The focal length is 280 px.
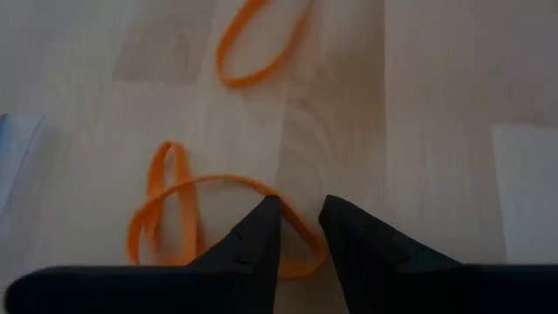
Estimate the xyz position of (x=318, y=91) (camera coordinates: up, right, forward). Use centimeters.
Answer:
(3.0, 1.7, 12.6)

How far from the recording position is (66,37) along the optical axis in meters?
0.145

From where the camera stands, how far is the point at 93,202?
0.379 ft

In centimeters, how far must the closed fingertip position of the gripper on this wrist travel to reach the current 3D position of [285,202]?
0.9

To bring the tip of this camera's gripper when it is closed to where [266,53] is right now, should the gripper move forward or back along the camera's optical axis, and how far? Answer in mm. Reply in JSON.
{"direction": "forward", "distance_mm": 24}

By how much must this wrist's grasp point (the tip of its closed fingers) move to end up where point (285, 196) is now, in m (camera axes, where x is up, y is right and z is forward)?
(0.004, -0.008, 0.002)

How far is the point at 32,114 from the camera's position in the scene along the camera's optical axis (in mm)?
131

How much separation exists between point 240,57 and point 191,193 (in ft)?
0.221

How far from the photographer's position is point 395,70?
0.419ft

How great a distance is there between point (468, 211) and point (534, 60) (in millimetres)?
78

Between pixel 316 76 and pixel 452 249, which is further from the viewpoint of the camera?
pixel 316 76

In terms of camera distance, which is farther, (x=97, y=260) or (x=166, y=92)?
(x=166, y=92)

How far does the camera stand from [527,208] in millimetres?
108

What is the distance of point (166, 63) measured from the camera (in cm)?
13.5

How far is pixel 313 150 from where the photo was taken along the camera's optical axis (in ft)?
0.383

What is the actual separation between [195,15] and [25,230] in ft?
0.404

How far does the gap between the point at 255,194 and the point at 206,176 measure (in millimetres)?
21

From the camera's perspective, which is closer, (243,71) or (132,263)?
(132,263)

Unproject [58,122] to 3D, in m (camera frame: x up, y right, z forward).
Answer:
(0.017, -0.103, 0.129)

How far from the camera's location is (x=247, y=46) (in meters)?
0.135

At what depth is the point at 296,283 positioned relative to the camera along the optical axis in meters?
0.103

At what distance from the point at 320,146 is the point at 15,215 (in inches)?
5.10

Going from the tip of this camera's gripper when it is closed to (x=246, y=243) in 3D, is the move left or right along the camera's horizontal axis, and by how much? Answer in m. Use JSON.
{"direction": "left", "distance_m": 0.018}

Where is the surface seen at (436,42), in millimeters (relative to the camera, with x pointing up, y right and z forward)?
(55, 73, 131)

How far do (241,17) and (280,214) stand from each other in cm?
10.2
